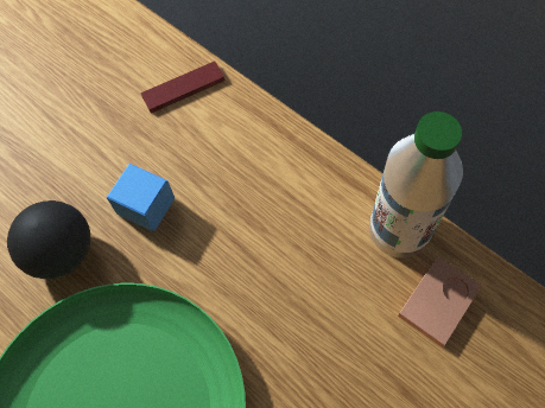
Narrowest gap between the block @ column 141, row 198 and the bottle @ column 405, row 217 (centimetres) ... 18.3cm
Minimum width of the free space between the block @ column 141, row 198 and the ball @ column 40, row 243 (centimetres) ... 2.4cm
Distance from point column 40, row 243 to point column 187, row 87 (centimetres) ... 21.7cm
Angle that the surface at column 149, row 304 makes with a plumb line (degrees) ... 65 deg
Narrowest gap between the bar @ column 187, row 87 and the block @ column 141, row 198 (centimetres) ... 7.6cm
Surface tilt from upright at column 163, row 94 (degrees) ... 90 deg
